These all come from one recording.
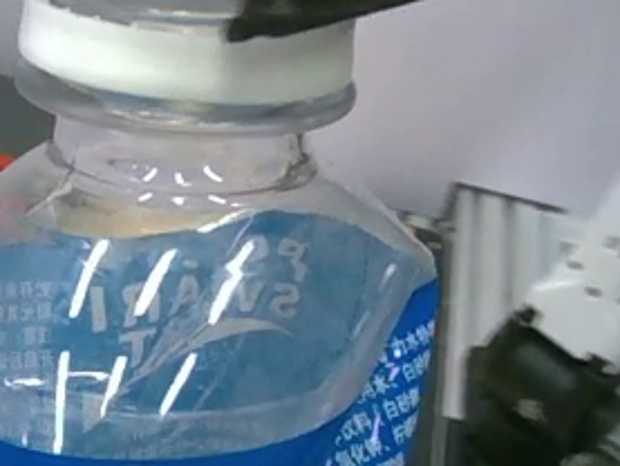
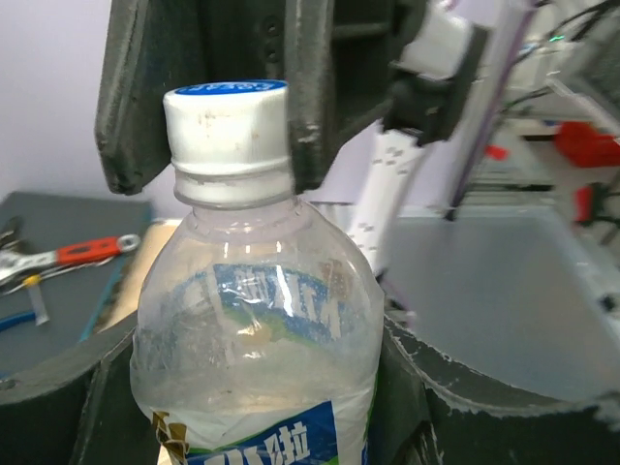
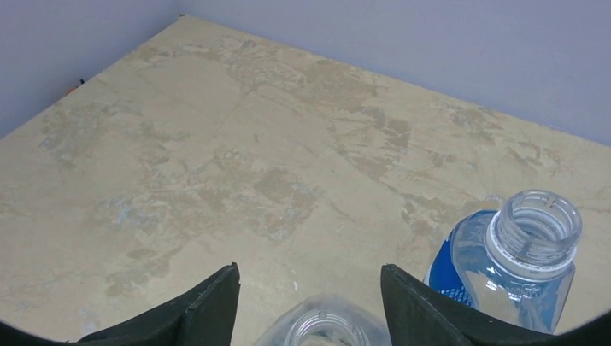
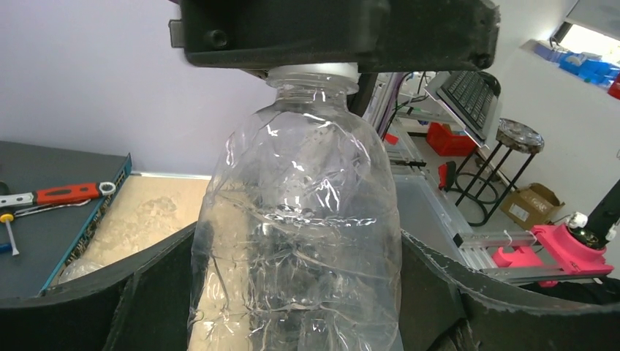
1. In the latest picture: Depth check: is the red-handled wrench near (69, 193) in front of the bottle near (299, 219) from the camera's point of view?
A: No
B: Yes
A
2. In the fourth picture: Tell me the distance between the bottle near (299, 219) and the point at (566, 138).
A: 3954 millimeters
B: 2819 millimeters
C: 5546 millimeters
B
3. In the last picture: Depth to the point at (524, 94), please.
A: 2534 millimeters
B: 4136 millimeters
A
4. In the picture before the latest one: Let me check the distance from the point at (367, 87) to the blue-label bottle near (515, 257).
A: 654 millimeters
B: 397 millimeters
B
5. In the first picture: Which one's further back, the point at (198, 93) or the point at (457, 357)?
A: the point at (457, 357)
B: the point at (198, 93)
A
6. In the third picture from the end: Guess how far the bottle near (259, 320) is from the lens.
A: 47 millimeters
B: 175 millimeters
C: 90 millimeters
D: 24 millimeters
C
